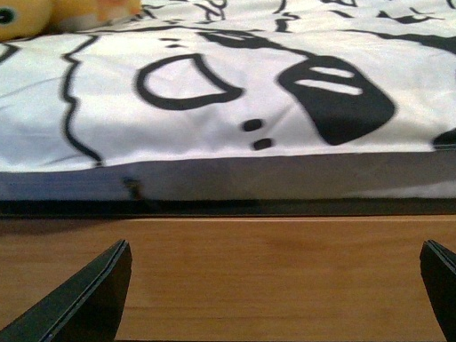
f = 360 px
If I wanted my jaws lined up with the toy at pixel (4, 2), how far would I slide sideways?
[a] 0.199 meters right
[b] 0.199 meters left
b
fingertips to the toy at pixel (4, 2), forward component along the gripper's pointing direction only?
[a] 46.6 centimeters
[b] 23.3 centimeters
b
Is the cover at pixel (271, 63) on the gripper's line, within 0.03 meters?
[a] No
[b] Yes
b
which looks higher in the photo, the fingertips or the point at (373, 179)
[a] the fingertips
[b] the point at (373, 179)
b
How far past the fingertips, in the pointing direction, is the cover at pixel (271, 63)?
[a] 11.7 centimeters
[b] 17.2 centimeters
b
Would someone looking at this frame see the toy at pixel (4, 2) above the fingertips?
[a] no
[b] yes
b
